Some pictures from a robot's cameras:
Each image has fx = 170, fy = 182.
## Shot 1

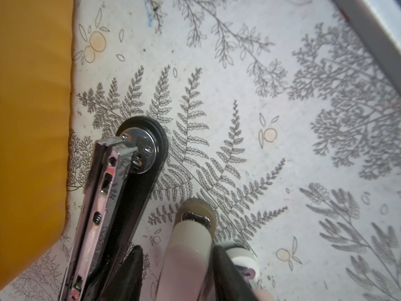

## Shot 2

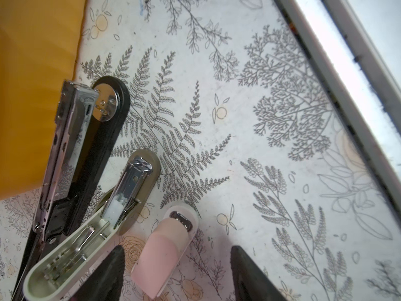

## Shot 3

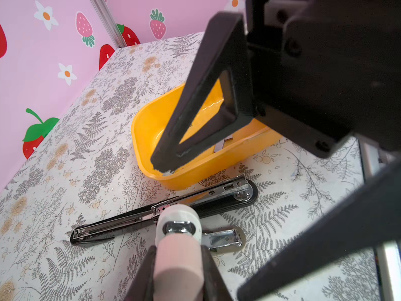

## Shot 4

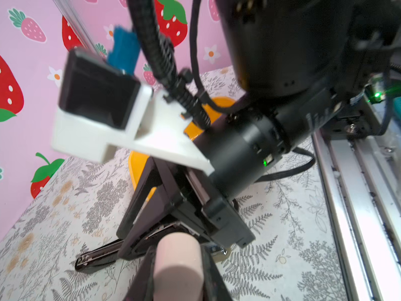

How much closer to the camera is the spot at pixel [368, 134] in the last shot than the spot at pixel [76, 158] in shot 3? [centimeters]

7.9 centimetres

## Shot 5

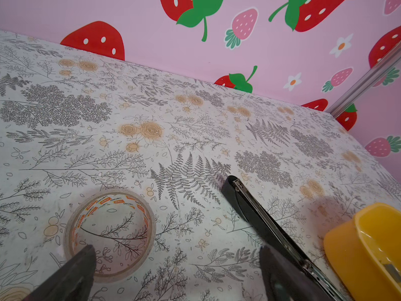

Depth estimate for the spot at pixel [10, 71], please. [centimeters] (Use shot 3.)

39.8 centimetres

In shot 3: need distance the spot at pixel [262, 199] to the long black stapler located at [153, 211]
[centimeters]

15.3 centimetres

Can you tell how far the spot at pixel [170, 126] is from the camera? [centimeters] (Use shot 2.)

13.2 centimetres

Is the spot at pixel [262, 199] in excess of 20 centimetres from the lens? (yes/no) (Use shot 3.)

yes

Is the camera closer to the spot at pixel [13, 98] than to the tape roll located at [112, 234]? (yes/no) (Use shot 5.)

no

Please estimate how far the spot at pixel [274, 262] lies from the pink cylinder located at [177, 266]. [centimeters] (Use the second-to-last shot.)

21.0 centimetres

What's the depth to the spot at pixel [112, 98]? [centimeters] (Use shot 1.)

11.3 centimetres

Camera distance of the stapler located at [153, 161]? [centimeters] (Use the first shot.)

10.6 centimetres

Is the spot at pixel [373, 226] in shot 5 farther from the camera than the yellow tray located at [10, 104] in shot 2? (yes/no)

yes

